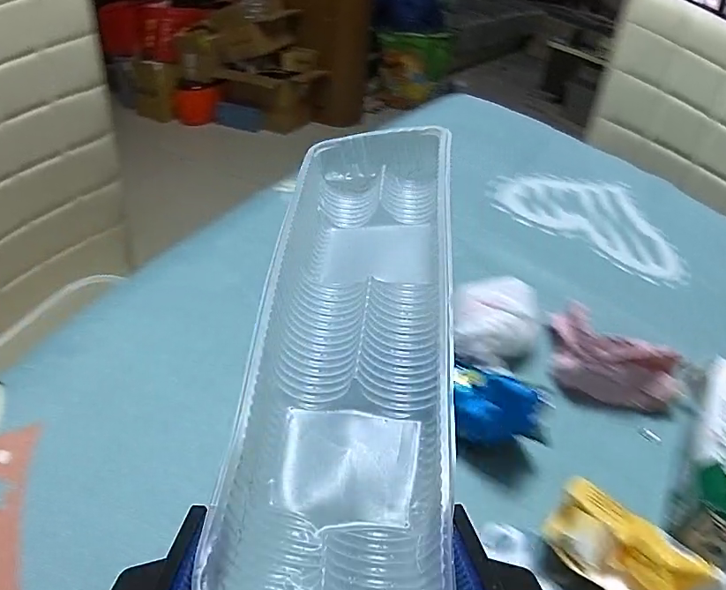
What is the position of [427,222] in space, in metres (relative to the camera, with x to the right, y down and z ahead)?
(0.023, -0.026, 0.194)

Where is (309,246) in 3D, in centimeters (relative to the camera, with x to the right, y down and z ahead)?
(-1.8, -1.6, 18.3)

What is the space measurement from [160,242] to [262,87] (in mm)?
913

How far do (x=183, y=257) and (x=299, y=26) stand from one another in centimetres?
213.9

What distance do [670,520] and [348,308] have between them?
17.8 centimetres

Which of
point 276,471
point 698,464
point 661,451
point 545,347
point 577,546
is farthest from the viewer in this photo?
point 545,347

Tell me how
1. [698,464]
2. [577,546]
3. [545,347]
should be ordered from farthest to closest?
[545,347], [698,464], [577,546]

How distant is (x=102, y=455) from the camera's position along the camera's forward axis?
0.208 metres

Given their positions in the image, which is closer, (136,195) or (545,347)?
(545,347)

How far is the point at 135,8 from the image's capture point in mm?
2099

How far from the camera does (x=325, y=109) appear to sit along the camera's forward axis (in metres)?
2.317

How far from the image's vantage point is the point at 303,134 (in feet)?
7.420

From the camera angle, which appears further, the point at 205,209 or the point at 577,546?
the point at 205,209

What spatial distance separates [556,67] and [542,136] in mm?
2888

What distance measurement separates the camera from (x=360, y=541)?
114mm

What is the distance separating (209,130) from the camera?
7.353 feet

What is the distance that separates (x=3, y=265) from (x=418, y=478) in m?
0.599

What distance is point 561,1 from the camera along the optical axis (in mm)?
4846

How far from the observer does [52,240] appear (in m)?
0.582

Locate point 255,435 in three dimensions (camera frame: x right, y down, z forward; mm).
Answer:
(-27, 35, 133)

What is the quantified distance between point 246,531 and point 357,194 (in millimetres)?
130

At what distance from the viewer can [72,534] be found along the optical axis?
17.7 centimetres

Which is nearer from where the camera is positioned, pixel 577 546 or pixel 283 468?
pixel 283 468
